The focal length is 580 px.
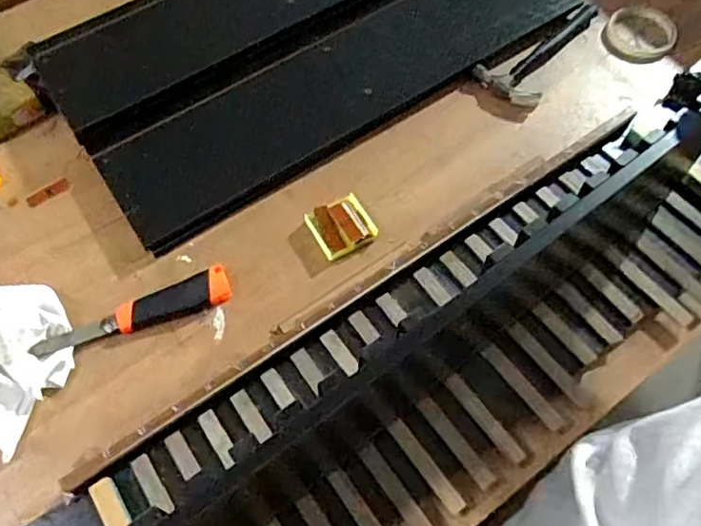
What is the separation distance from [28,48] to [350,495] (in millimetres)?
706

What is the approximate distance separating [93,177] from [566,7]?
729 mm

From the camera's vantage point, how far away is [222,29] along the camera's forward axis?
0.858 meters

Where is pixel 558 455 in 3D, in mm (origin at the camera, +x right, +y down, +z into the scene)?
(193, 180, 579)

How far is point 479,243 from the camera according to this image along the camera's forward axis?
26.76 inches

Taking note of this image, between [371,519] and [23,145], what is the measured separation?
62.0 cm

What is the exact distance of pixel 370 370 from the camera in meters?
0.593

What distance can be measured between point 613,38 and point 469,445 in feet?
2.066

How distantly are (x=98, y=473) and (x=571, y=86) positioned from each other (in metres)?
0.748

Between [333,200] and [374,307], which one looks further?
[333,200]

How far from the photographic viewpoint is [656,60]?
2.760ft

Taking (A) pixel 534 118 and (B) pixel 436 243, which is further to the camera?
(A) pixel 534 118

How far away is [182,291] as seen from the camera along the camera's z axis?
25.56 inches

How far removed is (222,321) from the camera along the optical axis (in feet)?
2.076

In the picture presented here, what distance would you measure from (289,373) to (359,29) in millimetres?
496

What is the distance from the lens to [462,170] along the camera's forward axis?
751mm

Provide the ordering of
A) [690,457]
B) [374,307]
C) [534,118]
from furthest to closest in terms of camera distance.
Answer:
1. [534,118]
2. [374,307]
3. [690,457]

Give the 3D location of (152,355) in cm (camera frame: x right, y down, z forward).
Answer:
(-21.3, 9.9, 60.9)

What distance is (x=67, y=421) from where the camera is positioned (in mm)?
571

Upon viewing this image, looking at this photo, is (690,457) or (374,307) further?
(374,307)

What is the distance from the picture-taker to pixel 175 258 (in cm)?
66.4

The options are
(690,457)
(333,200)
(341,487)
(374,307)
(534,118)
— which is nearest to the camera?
(690,457)

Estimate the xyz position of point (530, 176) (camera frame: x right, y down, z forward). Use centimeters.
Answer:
(20.7, -10.2, 69.9)
